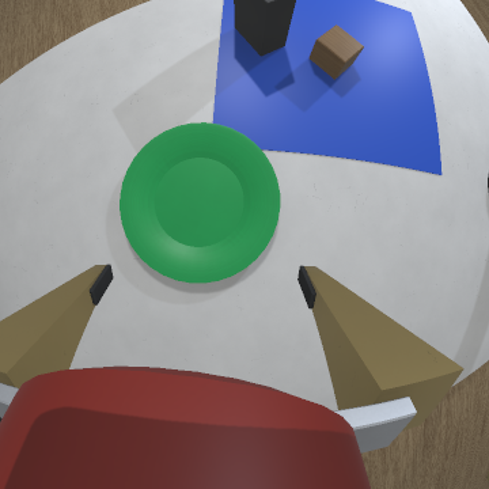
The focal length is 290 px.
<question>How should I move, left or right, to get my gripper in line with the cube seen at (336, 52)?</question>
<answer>right</answer>
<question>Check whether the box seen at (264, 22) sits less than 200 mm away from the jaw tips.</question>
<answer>nope</answer>
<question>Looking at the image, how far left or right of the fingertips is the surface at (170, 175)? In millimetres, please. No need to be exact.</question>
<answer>left by 52 mm</answer>
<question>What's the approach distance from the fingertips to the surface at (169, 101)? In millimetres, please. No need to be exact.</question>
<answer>243 mm</answer>
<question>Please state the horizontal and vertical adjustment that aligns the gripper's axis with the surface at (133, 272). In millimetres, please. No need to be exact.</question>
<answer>left by 97 mm / down by 100 mm</answer>
